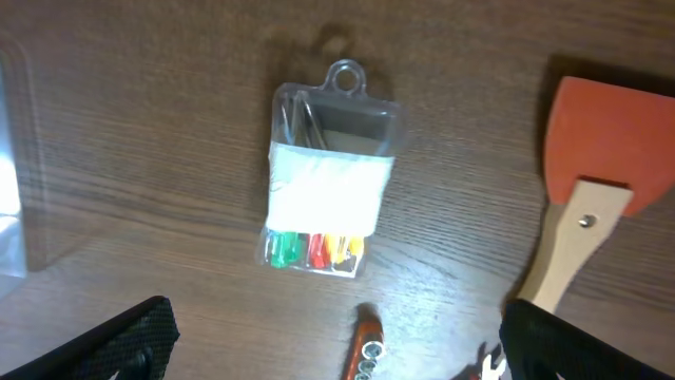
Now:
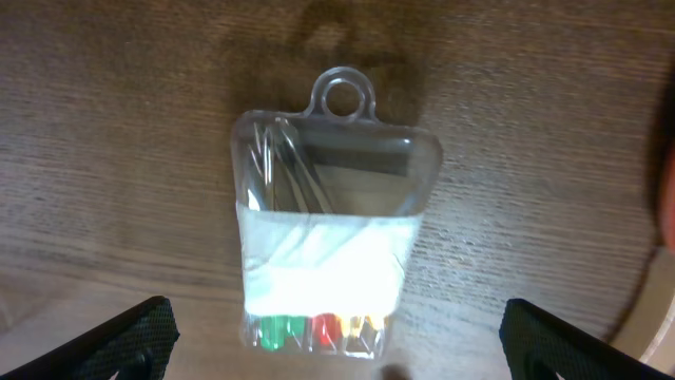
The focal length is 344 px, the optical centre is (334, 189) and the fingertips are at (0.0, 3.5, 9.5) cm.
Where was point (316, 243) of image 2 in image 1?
[323, 171]
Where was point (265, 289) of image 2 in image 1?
[284, 206]
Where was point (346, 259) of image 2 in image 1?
[341, 185]
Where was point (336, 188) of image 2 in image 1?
[335, 143]
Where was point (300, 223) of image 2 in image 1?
[314, 155]
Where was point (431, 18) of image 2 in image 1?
[401, 38]
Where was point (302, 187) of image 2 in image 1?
[312, 139]
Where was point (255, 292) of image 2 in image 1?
[277, 209]
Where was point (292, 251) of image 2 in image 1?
[307, 177]
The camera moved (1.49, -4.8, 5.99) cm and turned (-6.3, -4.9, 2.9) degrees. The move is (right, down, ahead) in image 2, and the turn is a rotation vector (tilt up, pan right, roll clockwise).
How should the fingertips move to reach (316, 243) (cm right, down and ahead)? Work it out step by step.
Match in image 1: (323, 171)
Lens distortion: small
Without the rotation = (323, 171) rotated by (6.3, 4.9, -2.9) degrees = (351, 132)
Shift in y = 132 − 243 = -111 px
Pixels from centre = 132 − 189 = -57 px
Depth = (focal length × move down − pixels from centre × move ahead) / shift = (344 × (-4.8) − (-57) × 5.99) / (-111) = (-1651.2 − (-341.43)) / (-111) = -1309.77 / (-111) = 11.8 cm
Right of the camera = (x − centre x) × depth / focal length = (316 − 334) × 11.8 / 344 = -0.6 cm
Down from the camera = (y − centre y) × depth / focal length = (243 − 189) × 11.8 / 344 = 1.9 cm
From the fingertips = (right, down, depth) − fingertips = (-0.6, 1.9, 11.8) − (0.0, 3.5, 9.5) = (-0.6, -1.6, 2.3) cm
If I closed now, would that point be between the fingertips? no
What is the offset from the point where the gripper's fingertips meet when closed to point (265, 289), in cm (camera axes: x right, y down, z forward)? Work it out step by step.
Match in image 1: (284, 206)
Lens distortion: small
Without the rotation = (284, 206) rotated by (6.3, 4.9, -2.9) degrees = (314, 170)
Shift in y = 170 − 289 = -119 px
Pixels from centre = 170 − 189 = -19 px
Depth = (focal length × move down − pixels from centre × move ahead) / shift = (344 × (-4.8) − (-19) × 5.99) / (-119) = (-1651.2 − (-113.81)) / (-119) = -1537.39 / (-119) = 12.9 cm
Right of the camera = (x − centre x) × depth / focal length = (265 − 334) × 12.9 / 344 = -2.6 cm
Down from the camera = (y − centre y) × depth / focal length = (289 − 189) × 12.9 / 344 = 3.8 cm
From the fingertips = (right, down, depth) − fingertips = (-2.6, 3.8, 12.9) − (0.0, 3.5, 9.5) = (-2.6, 0.3, 3.4) cm
If I closed now, would that point be between the fingertips? no
